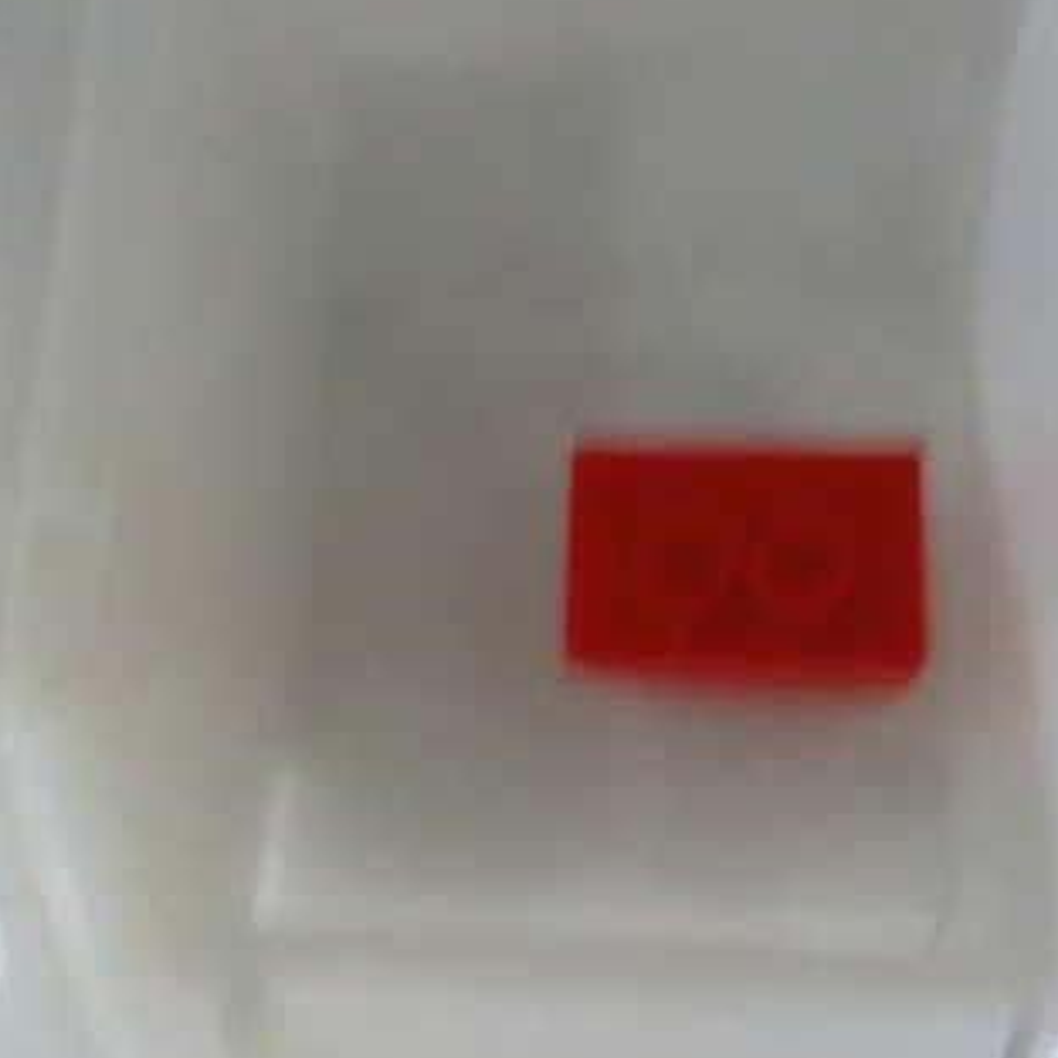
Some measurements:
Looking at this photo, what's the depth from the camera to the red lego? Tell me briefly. Close to 179 millimeters.
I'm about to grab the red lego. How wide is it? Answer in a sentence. It's about 32 millimeters across.
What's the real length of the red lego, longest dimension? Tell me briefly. Approximately 47 millimeters.
